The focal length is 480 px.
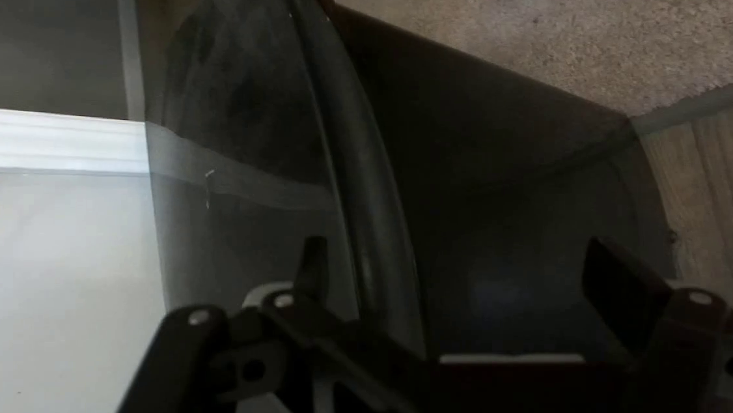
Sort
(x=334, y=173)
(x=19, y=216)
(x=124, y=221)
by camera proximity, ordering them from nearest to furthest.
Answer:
(x=334, y=173) → (x=19, y=216) → (x=124, y=221)

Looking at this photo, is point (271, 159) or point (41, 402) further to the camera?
point (41, 402)

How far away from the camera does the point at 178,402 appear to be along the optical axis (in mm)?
82

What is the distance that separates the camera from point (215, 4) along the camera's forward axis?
0.302m

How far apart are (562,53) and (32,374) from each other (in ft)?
2.556

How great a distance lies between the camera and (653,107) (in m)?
0.654

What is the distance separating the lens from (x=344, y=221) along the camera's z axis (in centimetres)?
20.7

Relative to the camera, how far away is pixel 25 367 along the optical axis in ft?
1.325

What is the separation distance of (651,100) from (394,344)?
2.308 feet

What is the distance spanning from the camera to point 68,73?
1.630 m

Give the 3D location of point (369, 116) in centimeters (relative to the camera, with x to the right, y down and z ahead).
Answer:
(0.1, -4.0, 21.4)

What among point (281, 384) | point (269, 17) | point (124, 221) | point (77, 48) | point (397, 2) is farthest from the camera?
point (77, 48)

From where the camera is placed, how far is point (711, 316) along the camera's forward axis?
0.109 metres

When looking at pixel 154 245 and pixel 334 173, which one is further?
pixel 154 245

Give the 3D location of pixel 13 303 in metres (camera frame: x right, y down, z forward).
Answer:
(-0.306, 0.085, 0.417)

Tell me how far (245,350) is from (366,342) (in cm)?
3.4

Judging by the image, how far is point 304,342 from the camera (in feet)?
0.320

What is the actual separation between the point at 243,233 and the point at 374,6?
35.19 inches

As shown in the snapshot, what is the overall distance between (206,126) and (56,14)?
1.808 m

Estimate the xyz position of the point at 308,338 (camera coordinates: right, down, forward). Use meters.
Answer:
(-0.012, 0.027, 0.097)

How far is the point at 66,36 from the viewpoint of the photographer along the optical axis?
169.1 centimetres

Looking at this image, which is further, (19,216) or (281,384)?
(19,216)

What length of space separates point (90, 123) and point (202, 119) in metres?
0.266
